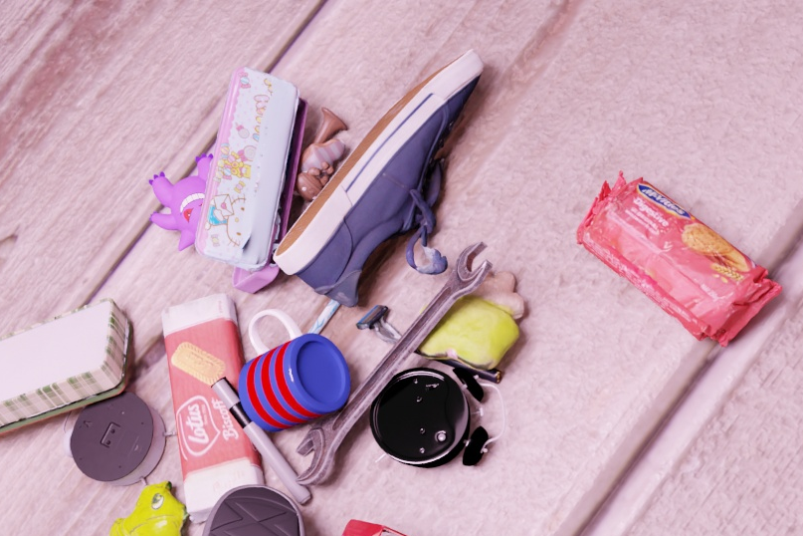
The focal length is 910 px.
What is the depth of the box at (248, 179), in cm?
93.4
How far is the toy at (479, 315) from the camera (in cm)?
83.6
